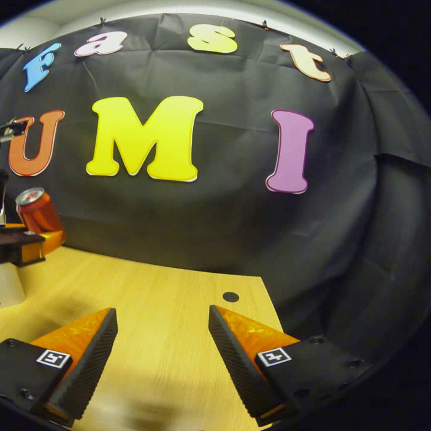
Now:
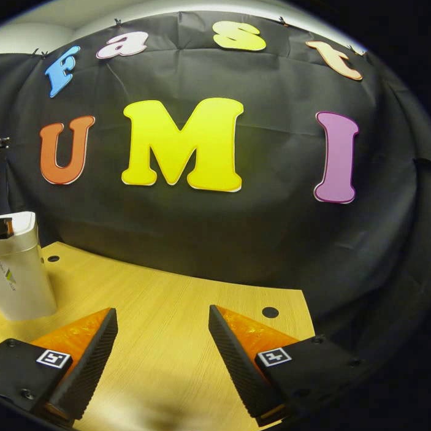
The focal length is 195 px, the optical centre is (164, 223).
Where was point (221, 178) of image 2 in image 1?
[178, 169]
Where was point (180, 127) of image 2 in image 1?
[143, 122]
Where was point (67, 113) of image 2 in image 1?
[39, 107]
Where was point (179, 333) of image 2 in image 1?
[143, 315]
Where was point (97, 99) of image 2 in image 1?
[69, 94]
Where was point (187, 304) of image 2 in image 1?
[150, 290]
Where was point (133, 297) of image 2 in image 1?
[98, 285]
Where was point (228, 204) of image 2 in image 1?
[185, 194]
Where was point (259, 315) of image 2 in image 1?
[219, 299]
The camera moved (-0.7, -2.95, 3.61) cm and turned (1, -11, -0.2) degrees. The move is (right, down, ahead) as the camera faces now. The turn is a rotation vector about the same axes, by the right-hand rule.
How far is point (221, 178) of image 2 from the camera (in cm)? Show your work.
Same point in image 1: (178, 169)
Lens distortion: too large to triangulate
Estimated depth: about 48.0 cm
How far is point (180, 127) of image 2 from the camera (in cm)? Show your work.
Same point in image 1: (143, 122)
Lens distortion: too large to triangulate
Estimated depth: about 47.3 cm
